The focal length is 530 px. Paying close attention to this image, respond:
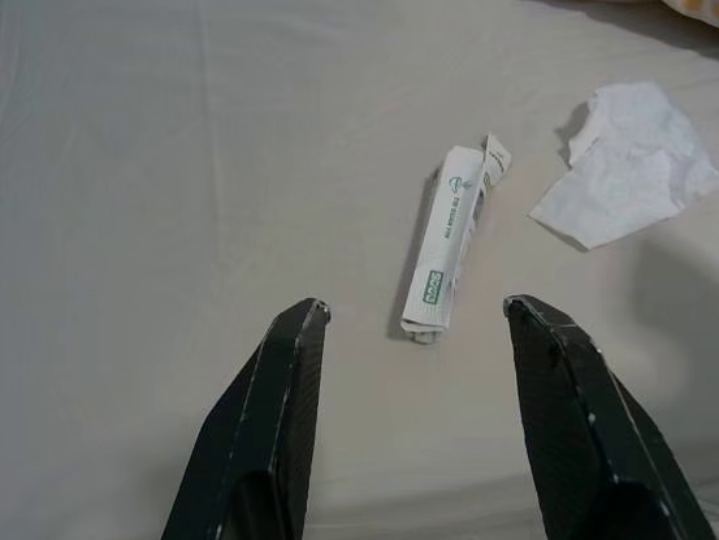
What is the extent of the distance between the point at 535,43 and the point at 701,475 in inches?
13.70

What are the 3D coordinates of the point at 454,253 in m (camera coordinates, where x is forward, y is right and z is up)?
(0.344, 0.063, 0.011)

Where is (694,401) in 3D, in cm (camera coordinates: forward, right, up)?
(30.8, 20.2, -7.9)

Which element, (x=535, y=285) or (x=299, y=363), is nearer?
(x=299, y=363)

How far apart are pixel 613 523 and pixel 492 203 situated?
0.33m

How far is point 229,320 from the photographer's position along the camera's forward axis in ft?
1.29

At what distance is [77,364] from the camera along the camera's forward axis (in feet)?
1.33

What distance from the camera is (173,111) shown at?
0.51 meters

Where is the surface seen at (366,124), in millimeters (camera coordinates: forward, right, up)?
(444, 6, 123)

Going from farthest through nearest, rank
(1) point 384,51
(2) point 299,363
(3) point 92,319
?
(1) point 384,51 > (3) point 92,319 > (2) point 299,363

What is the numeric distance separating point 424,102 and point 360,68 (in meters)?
0.08

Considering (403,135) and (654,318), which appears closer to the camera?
(654,318)

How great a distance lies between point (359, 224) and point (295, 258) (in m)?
0.06

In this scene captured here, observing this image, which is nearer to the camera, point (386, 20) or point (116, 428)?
point (116, 428)

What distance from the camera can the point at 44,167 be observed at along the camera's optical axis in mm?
517

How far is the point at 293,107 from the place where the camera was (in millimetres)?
475

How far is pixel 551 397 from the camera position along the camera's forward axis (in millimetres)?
83

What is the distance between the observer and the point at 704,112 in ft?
1.24

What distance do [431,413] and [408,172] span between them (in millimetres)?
184

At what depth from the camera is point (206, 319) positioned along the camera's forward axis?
39.9cm

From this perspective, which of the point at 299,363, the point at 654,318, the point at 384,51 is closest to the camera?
the point at 299,363

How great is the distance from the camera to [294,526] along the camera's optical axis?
77 millimetres

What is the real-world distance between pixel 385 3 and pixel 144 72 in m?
0.26
